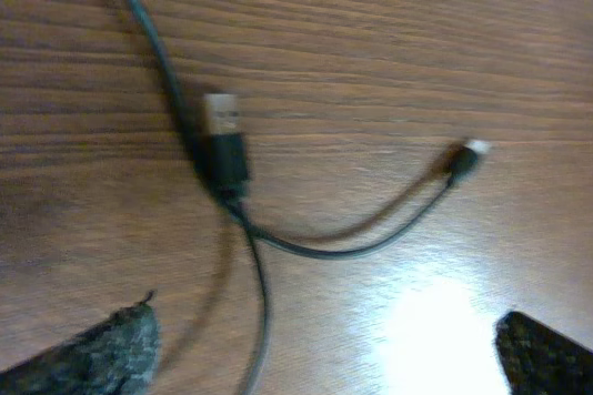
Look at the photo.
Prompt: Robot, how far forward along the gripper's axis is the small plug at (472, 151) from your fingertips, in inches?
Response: 3.5

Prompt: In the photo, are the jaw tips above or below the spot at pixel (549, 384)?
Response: above

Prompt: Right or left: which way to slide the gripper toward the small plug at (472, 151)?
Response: right

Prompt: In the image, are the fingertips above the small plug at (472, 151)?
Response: no

